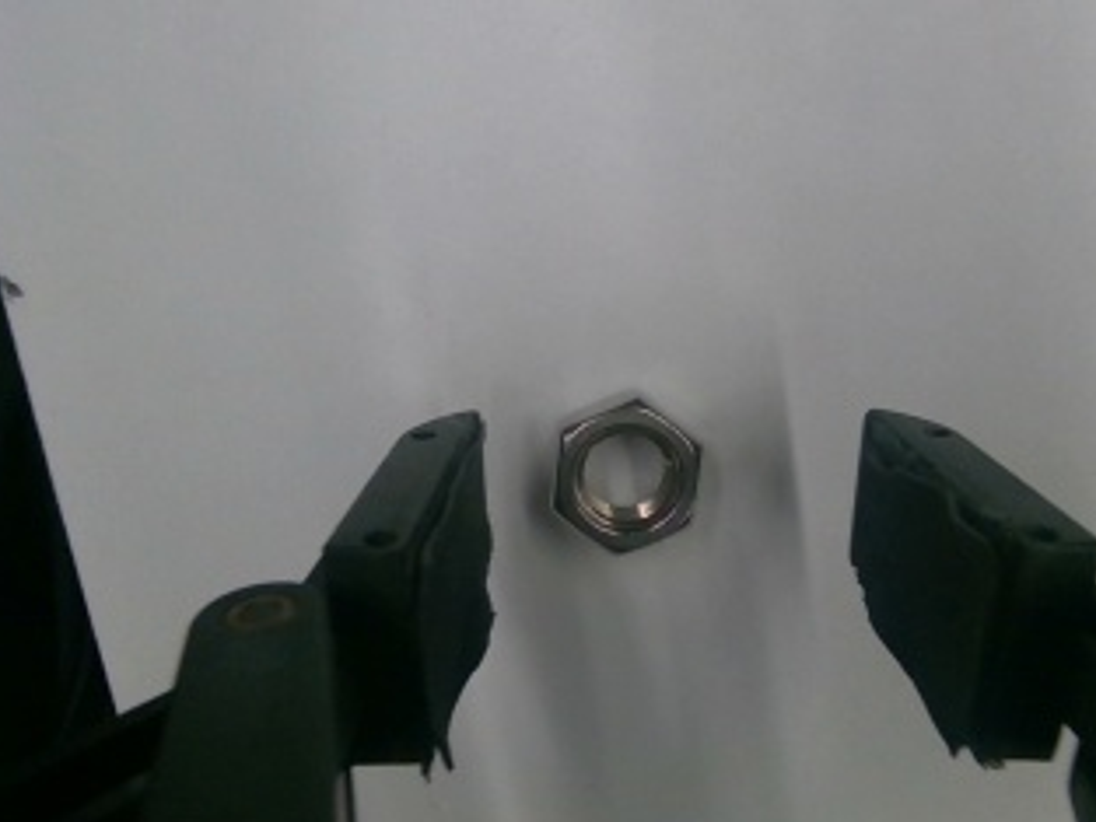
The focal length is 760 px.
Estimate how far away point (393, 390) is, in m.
0.117
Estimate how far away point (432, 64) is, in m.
0.110
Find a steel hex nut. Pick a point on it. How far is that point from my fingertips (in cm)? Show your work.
Where the fingertips would meet: at (664, 463), depth ≈ 11.2 cm
Steel hex nut: at (625, 526), depth ≈ 11.3 cm
Ahead = object depth − fingertip depth = 11.3 − 11.2 = 0.1 cm
Right of the fingertips ≈ -0.6 cm
Down from the fingertips ≈ 0.9 cm
Distance = √(ahead² + right² + down²) = √(0.1² + (-0.6)² + 0.9²) = 1.1 cm
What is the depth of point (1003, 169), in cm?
11.4
